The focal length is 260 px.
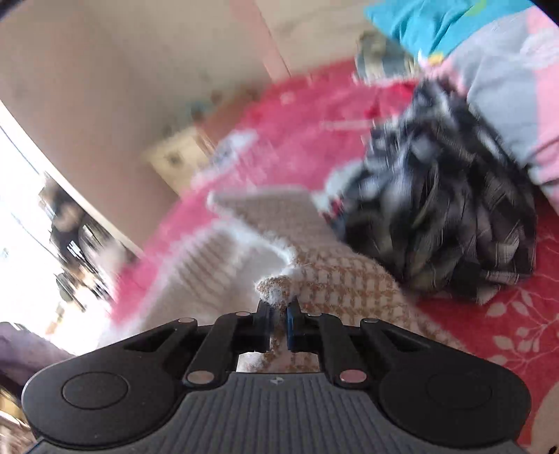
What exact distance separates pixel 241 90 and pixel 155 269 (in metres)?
0.91

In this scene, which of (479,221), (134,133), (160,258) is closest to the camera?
(479,221)

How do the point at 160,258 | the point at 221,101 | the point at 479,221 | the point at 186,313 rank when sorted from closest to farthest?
the point at 479,221 < the point at 186,313 < the point at 160,258 < the point at 221,101

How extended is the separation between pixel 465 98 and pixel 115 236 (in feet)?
5.67

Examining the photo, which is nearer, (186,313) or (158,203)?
(186,313)

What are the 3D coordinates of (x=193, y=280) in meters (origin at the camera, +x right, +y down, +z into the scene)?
(-0.099, 0.048, 0.297)

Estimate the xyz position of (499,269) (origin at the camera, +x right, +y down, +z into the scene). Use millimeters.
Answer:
(196, 26, 168)

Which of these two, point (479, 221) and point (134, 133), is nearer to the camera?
point (479, 221)

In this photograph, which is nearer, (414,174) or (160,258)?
(414,174)

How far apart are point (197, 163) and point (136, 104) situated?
2.312 ft

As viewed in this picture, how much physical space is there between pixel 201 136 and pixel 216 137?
0.06m

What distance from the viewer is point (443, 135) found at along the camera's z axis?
8.41 inches

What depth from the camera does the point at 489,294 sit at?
0.559ft

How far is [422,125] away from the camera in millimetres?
224

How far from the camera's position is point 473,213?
18.1 cm

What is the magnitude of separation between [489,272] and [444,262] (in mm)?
50

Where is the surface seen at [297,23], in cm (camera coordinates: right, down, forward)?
(6.8, -74.9, 67.2)

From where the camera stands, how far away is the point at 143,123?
129.7cm

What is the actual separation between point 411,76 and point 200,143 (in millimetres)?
790

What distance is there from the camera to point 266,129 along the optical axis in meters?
0.64

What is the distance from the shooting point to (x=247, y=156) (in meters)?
0.59

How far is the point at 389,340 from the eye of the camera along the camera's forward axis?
71mm

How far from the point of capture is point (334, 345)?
0.237 feet
